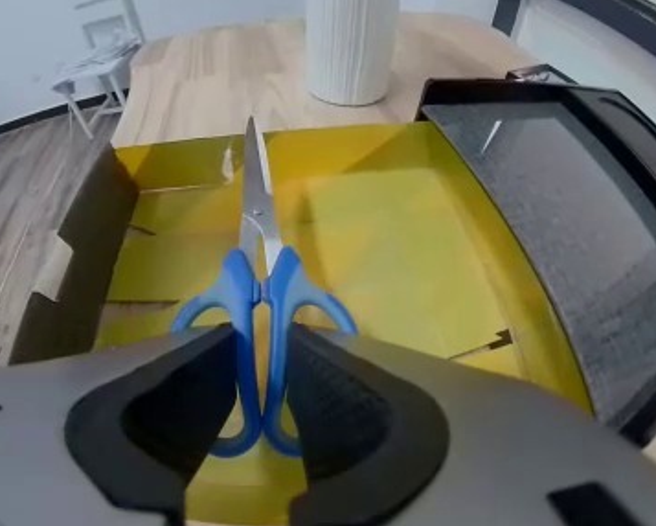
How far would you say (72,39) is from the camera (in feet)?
2.837

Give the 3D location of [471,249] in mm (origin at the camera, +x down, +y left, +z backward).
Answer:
(-6, -96, -187)

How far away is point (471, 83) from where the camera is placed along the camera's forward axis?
0.527 ft

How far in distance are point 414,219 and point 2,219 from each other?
185.3 centimetres

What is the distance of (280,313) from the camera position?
0.117m

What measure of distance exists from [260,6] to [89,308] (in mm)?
1822

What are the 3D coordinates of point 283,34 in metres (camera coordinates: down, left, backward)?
(-0.389, 0.059, -0.370)

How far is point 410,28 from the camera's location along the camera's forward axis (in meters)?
0.413

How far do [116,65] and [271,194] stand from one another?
1503 mm

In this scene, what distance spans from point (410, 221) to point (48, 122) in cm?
250.4

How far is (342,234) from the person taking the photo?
184 millimetres

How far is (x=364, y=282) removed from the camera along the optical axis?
17.0 cm

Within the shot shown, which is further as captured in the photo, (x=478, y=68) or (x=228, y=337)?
(x=478, y=68)

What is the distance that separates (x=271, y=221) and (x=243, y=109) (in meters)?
0.195

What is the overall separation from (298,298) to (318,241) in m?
0.065

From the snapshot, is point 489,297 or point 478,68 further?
point 478,68

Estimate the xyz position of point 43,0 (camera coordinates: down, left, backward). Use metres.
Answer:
(-1.435, 1.591, -0.580)

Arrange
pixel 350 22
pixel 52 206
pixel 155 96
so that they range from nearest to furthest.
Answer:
1. pixel 350 22
2. pixel 155 96
3. pixel 52 206

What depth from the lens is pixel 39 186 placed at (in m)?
0.975

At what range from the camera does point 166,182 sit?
0.598ft

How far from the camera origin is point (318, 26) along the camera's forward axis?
197 millimetres

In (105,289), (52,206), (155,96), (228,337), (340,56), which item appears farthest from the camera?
(52,206)

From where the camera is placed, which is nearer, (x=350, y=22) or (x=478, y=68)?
(x=350, y=22)
